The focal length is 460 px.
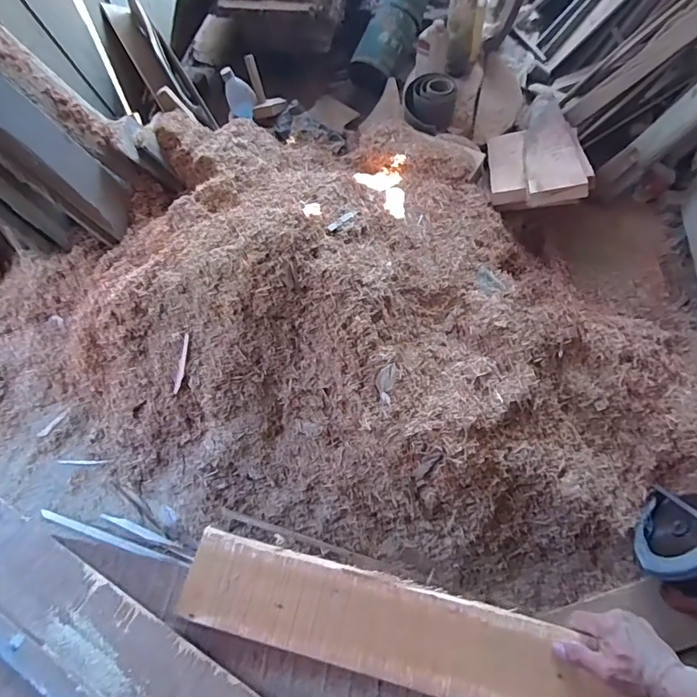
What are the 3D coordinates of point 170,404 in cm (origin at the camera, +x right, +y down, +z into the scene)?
(-44.2, 13.8, 116.3)

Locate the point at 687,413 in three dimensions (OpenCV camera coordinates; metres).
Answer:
(0.830, 0.156, 1.127)

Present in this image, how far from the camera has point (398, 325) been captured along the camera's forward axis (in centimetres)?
109.4

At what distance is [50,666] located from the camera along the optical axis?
63.5 centimetres

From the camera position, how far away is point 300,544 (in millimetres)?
1140

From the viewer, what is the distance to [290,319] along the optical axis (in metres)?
1.051

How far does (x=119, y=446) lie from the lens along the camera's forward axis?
4.255 feet

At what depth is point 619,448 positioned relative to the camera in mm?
1137

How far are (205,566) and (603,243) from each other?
1.462m

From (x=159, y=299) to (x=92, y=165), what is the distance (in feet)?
1.366

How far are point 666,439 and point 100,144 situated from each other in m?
1.601

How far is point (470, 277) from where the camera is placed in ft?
3.838

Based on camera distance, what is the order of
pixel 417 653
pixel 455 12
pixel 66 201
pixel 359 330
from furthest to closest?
pixel 455 12
pixel 66 201
pixel 359 330
pixel 417 653

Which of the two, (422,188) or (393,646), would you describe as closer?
(393,646)

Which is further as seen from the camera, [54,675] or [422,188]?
[422,188]

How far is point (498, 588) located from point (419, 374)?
1.814 ft

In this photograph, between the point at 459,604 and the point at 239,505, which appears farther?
the point at 239,505

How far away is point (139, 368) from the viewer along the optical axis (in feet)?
3.852

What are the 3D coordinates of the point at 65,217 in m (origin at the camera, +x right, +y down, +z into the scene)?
(-0.741, -0.348, 1.226)

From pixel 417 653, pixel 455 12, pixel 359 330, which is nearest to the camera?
pixel 417 653

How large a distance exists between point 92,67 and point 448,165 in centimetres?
110.1

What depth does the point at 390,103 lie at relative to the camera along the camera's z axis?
1.752 m

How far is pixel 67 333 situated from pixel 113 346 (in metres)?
0.293
